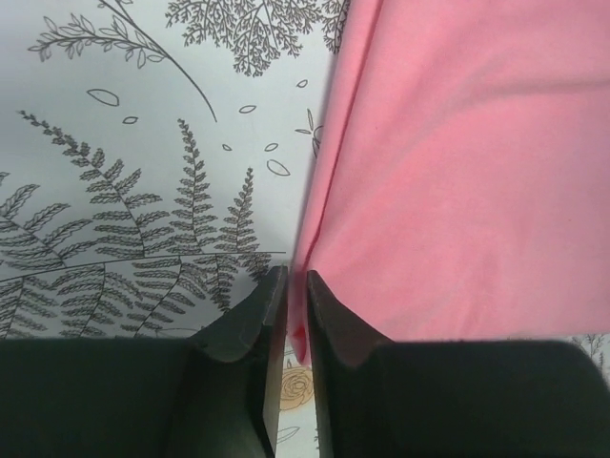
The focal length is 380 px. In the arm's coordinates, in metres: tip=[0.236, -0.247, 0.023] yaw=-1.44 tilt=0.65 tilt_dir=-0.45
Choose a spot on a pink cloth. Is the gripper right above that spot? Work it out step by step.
Pink cloth: at (458, 214)
Spot straight below the gripper: (290, 273)
Offset right in the picture ≈ 0.076 m
Offset up in the picture ≈ 0.019 m
Picture right, in the arm's axes = (cos(yaw), sin(yaw)) = (cos(-1.44), sin(-1.44)) = (0.130, -0.991)
Picture up, in the arm's axes = (-sin(yaw), cos(yaw)) = (0.991, 0.130)
Move = offset right × picture right + offset up × picture up = 0.076 × (0.130, -0.991) + 0.019 × (0.991, 0.130) = (0.029, -0.073) m
Target = tip + move = (0.236, -0.247) + (0.029, -0.073) = (0.265, -0.320) m
Length of the move = √(0.029² + (-0.073)²) = 0.079 m
Lined up (within 0.02 m)? 0.079 ≥ 0.02, so no
